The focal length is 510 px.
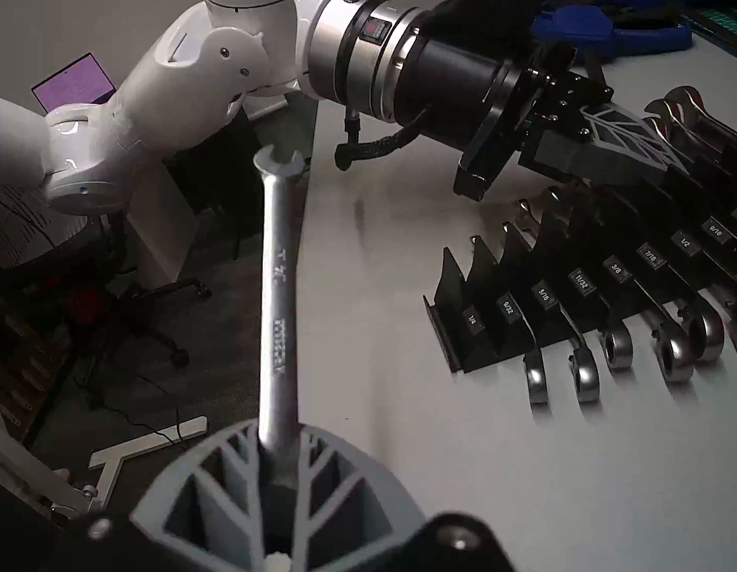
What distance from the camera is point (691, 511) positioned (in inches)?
7.14

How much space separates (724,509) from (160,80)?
42.3cm

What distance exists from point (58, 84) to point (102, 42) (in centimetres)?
38.0

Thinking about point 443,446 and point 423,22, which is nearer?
point 443,446

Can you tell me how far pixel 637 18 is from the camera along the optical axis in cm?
47.4

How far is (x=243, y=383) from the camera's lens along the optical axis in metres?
1.616

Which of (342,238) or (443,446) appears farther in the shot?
(342,238)

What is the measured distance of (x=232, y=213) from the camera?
2345mm

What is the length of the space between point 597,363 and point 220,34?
1.010ft

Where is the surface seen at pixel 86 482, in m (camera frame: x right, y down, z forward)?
(-0.913, 0.654, 1.479)

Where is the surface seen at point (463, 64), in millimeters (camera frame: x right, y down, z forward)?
(55, -124, 284)

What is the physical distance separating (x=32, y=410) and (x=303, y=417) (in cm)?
203.7

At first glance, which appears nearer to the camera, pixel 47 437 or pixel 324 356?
pixel 324 356

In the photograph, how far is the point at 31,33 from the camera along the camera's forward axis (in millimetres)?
2068

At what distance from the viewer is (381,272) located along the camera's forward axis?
0.353 m

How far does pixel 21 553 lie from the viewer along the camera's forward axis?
35.1cm

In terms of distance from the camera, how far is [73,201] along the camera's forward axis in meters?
0.461

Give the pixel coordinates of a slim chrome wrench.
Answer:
(280, 302)
